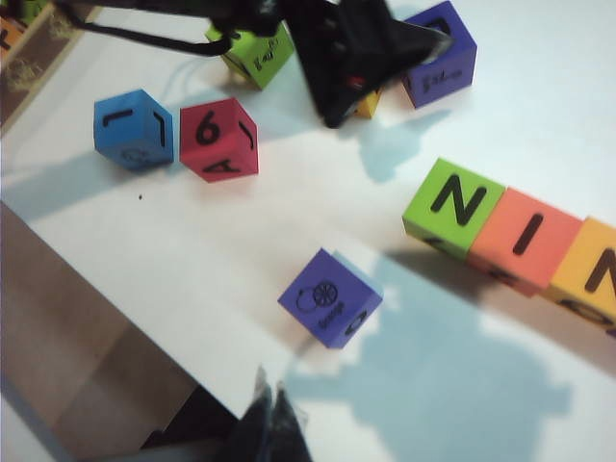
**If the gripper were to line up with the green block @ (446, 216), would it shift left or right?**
From what I can see, right.

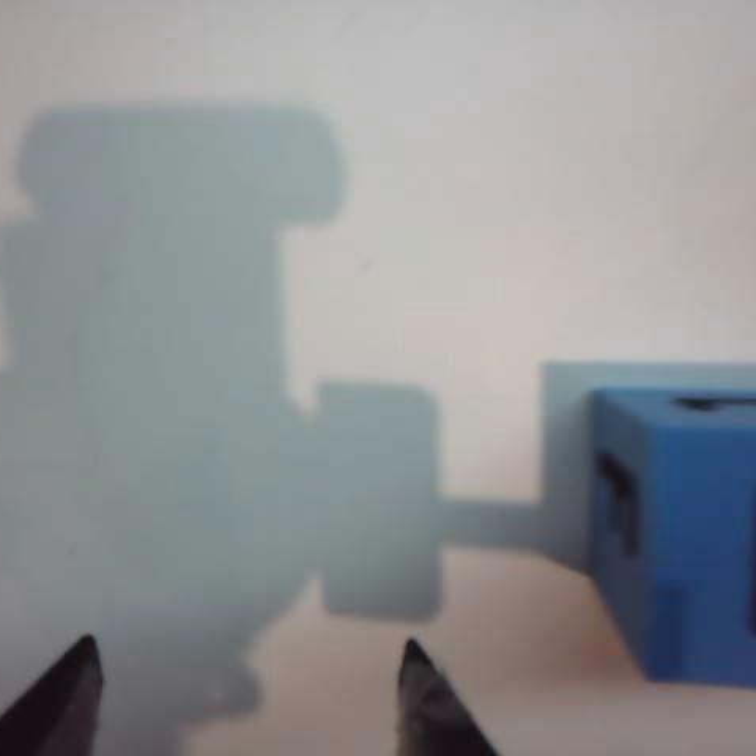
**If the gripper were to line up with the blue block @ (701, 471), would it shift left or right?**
From what I can see, right.

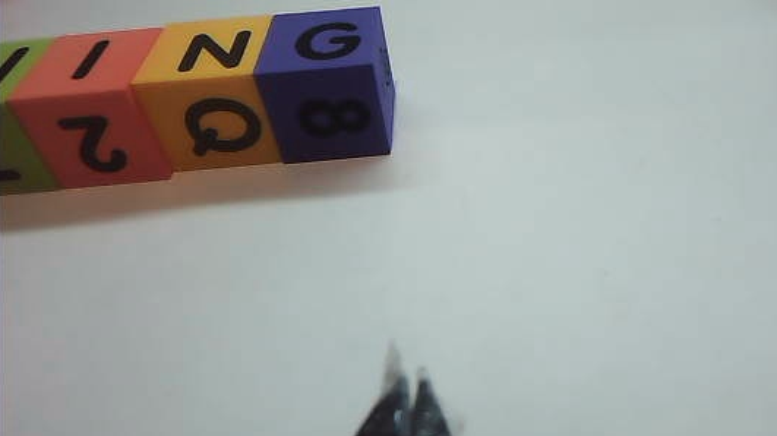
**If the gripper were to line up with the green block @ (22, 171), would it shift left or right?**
From what I can see, left.

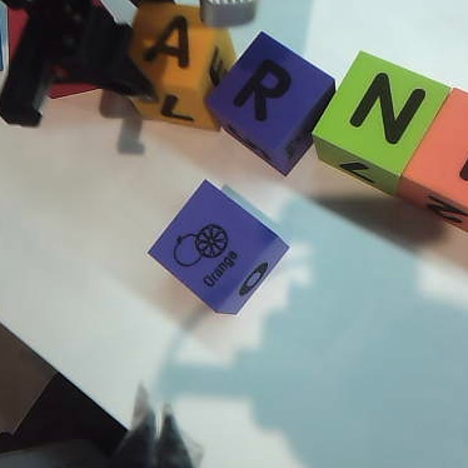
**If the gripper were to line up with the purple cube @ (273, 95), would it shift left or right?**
From what I can see, right.

